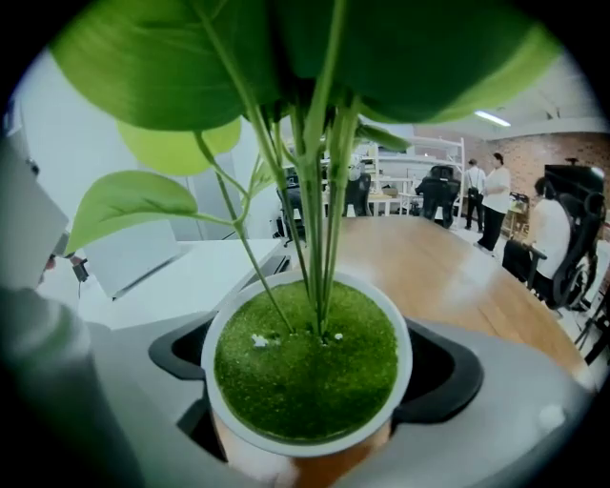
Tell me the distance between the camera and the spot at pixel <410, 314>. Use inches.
7.0 in.

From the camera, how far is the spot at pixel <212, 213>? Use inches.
30.4 in.

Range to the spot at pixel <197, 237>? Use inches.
28.0 in.

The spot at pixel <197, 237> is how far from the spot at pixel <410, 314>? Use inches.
37.6 in.

